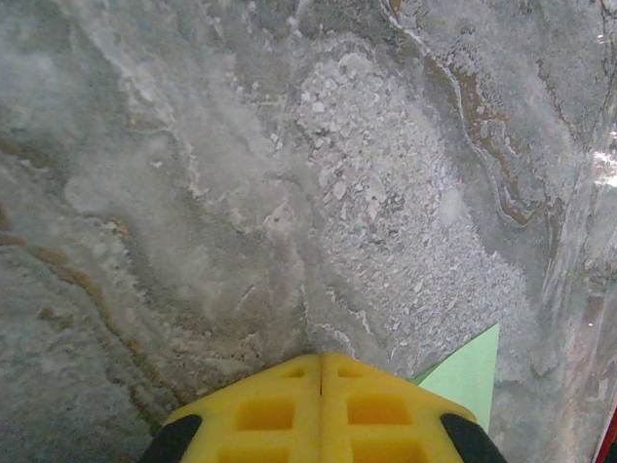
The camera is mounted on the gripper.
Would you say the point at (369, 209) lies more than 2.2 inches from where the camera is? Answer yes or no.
yes
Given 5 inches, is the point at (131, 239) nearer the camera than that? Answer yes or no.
yes
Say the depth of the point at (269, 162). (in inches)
That's 3.0 inches.
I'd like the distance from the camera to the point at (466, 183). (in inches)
4.8 inches or so.
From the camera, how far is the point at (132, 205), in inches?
Looks like 2.4 inches.
